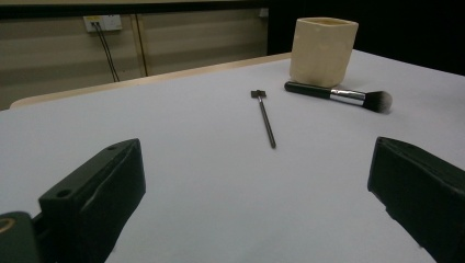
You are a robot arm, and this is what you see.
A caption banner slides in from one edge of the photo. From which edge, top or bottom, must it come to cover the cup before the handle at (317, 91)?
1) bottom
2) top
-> 2
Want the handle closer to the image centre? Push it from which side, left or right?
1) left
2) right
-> 2
